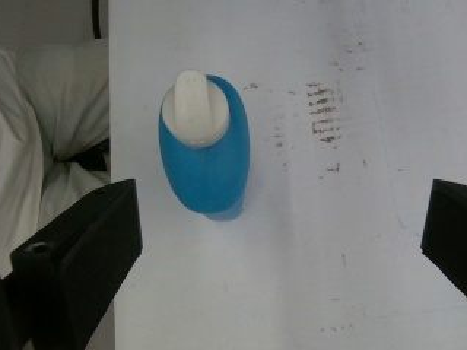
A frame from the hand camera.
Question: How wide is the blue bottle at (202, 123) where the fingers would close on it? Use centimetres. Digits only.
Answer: 5.0

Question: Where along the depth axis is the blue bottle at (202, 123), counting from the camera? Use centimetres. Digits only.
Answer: 15.2

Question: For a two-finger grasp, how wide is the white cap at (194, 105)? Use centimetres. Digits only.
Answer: 3.2

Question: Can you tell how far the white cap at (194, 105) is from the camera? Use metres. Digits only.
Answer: 0.149

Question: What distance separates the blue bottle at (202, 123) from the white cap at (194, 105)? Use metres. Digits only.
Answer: 0.009

